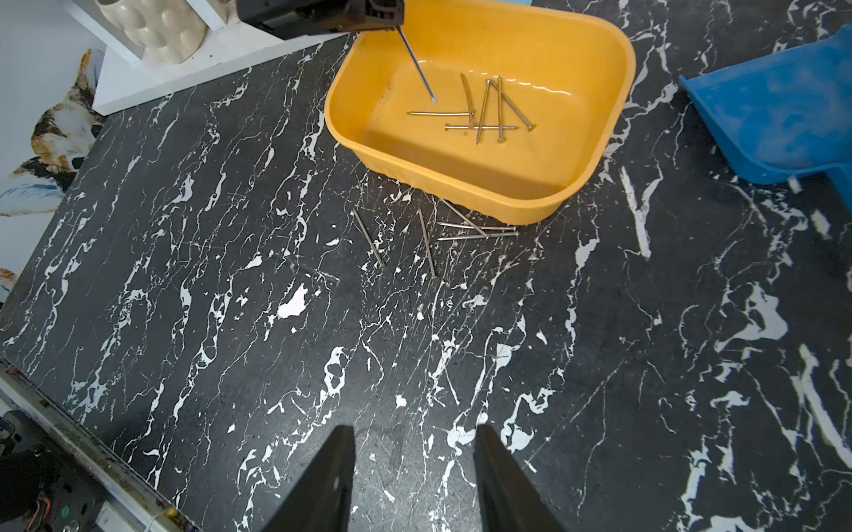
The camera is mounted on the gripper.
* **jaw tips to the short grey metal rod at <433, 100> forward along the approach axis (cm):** 31.3
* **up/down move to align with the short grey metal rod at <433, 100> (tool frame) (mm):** 96 up
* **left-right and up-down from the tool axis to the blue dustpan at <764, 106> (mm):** 290 to the right / 90 up
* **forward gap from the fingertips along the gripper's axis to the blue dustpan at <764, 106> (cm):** 21.9
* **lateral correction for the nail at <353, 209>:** left
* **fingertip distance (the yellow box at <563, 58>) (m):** 0.318
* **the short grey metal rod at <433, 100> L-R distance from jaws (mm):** 18 to the right
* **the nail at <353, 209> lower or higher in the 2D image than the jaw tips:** higher
